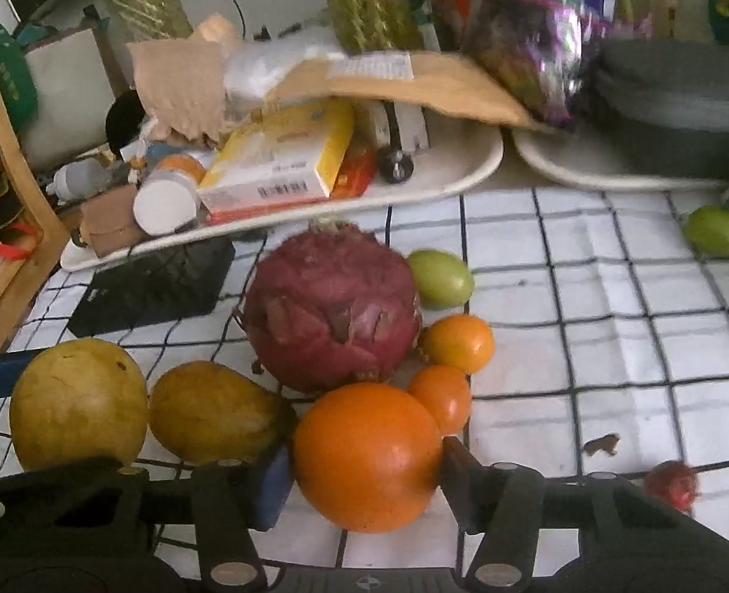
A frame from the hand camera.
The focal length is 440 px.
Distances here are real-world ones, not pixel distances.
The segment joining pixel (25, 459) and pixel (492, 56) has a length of 36.6 cm.
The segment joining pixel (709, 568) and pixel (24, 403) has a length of 17.7 cm.
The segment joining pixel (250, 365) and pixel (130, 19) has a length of 40.8 cm.
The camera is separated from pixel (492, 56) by 29.9 cm.
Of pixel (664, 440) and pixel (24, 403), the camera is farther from pixel (664, 440).
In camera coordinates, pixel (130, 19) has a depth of 36.7 cm.
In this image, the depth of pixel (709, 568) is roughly 4.3 cm.
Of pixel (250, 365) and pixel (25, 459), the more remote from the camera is pixel (250, 365).
